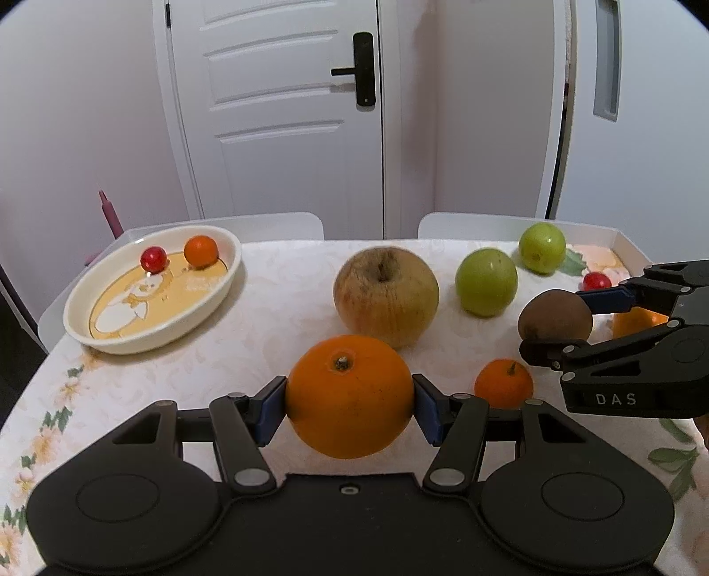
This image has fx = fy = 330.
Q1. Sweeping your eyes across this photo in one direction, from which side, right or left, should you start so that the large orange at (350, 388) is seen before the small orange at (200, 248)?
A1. right

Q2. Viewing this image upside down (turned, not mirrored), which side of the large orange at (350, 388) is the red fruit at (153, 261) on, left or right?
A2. right

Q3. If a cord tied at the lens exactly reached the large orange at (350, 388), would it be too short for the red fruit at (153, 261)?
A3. yes

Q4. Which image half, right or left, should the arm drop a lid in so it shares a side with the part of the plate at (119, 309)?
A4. left

